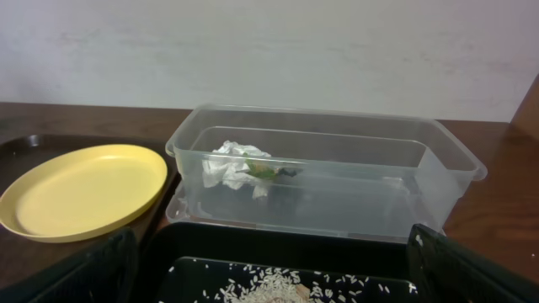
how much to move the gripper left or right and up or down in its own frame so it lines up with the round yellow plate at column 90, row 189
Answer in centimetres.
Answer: 23.7 cm to the left, 12.7 cm down.
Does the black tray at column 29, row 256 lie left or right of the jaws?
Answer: Left.
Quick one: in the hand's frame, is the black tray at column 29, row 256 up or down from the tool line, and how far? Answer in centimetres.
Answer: 13.9 cm down.
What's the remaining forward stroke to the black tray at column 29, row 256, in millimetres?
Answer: Roughly 130 mm.
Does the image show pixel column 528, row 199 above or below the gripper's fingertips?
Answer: Above.
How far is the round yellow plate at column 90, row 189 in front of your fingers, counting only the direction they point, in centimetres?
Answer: Roughly 23.3 cm.
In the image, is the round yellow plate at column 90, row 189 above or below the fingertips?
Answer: Above.
